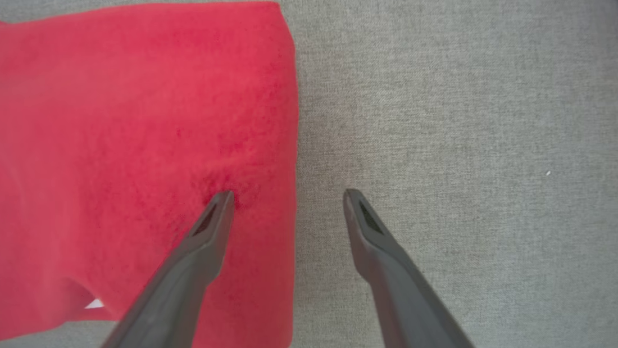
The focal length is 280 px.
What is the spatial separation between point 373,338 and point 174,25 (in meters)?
0.184

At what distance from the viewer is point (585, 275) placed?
14.8cm

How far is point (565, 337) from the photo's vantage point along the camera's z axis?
150 millimetres

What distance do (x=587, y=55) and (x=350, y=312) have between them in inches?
7.33

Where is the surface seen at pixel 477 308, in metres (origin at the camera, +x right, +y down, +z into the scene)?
(0.092, 0.074, 0.149)

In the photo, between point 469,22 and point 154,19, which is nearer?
point 154,19

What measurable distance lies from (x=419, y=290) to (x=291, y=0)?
153 mm

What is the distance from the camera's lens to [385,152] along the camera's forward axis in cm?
14.9

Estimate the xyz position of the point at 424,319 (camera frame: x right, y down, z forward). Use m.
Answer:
(0.026, 0.033, 0.061)

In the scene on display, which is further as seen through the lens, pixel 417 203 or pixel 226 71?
pixel 417 203

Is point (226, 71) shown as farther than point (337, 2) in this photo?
No

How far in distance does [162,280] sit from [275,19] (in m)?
0.110

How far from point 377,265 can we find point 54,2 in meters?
0.230

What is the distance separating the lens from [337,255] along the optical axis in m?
0.149

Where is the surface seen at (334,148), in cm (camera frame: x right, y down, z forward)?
(1.3, -1.4, 14.9)

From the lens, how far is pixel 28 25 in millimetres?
120

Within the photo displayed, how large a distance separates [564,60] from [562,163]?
0.054 m

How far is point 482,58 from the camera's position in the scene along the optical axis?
148 mm

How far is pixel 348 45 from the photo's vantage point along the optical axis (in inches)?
5.92

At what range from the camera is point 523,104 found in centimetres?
14.7

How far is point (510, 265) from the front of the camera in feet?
0.486
